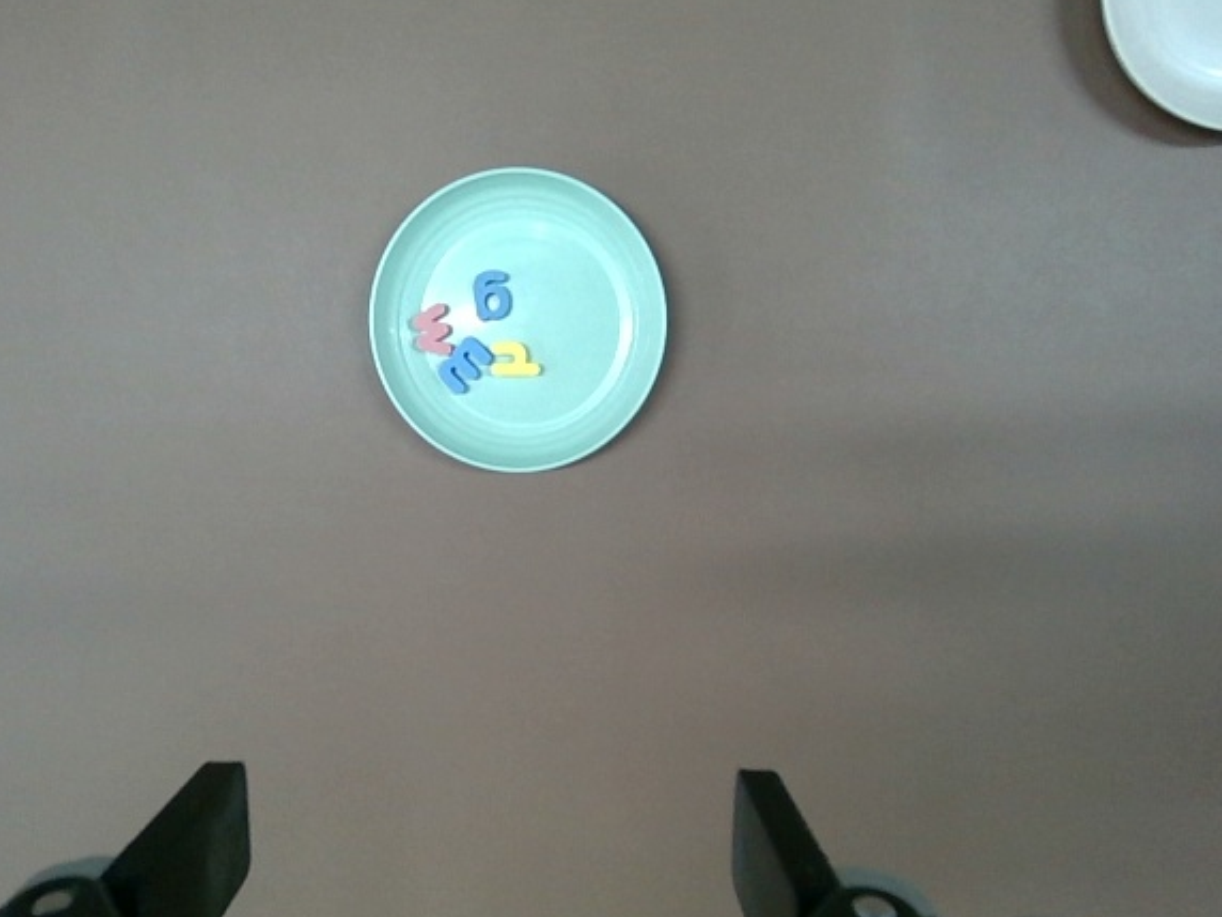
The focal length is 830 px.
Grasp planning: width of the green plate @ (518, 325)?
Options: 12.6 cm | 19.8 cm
19.8 cm
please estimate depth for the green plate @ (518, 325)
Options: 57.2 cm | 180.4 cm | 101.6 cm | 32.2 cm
57.2 cm
